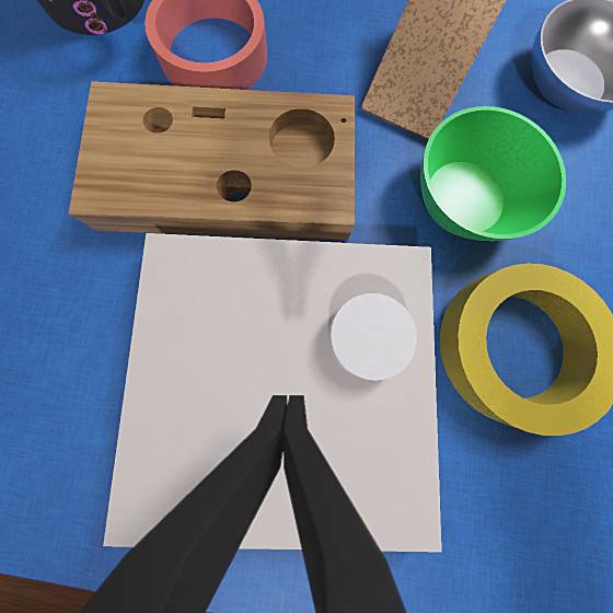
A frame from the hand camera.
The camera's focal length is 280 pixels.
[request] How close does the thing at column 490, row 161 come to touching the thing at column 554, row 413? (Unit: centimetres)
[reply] 1.8
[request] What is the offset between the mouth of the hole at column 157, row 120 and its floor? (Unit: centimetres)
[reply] 1.5
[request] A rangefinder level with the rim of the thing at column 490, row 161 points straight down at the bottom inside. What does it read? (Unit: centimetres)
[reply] 3.4
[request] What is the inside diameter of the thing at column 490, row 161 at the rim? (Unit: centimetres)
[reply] 9.4
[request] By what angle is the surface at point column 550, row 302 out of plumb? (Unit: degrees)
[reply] 0
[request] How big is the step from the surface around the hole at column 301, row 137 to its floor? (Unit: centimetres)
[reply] 1.3
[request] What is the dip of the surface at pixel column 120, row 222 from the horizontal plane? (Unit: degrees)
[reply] 90
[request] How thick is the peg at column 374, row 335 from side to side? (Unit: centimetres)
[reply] 5.2
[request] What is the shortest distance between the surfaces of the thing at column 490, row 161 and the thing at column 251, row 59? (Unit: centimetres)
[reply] 15.1
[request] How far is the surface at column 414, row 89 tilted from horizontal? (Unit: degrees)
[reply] 27
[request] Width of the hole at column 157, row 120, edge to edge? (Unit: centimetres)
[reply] 2.1
